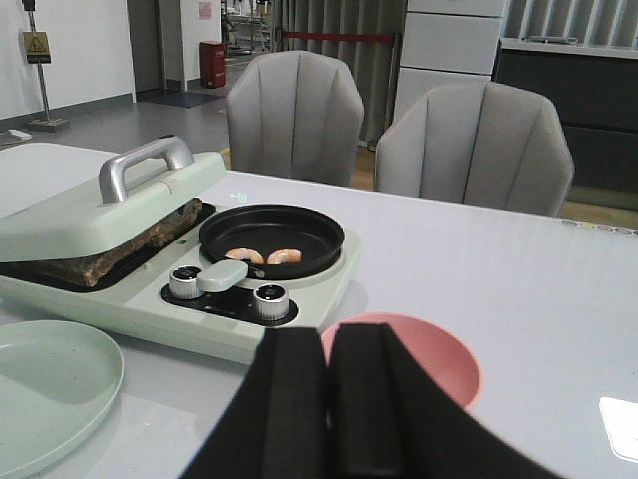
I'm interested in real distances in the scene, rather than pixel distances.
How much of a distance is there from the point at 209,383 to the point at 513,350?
31.1 centimetres

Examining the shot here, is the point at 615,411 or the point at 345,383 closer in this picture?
the point at 345,383

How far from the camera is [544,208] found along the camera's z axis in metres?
1.173

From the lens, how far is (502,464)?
0.221 feet

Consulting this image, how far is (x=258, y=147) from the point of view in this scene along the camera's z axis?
181.2cm

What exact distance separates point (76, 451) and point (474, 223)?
660 mm

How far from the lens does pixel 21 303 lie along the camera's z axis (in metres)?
0.492

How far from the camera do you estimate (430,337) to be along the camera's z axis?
45.3cm

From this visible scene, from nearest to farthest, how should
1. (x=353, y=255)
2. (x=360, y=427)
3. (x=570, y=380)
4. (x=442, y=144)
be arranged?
(x=360, y=427) < (x=570, y=380) < (x=353, y=255) < (x=442, y=144)

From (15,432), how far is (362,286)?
0.381 meters

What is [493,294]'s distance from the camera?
0.617 m

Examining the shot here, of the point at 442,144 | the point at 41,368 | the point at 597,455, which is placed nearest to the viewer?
the point at 597,455

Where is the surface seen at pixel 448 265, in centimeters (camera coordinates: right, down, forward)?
(18.2, 5.2, 67.9)

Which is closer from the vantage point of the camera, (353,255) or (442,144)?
(353,255)

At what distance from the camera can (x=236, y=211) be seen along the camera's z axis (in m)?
0.607

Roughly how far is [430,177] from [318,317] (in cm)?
96.8

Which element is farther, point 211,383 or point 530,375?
point 530,375

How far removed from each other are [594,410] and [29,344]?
1.716ft

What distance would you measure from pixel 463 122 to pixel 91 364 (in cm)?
112.2

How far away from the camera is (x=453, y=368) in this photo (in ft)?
1.447

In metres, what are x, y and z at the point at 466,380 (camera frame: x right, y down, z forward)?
(0.130, 0.132, 0.428)

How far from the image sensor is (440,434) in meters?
0.073

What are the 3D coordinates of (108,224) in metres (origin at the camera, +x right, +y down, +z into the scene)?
(-0.185, -0.003, 0.438)
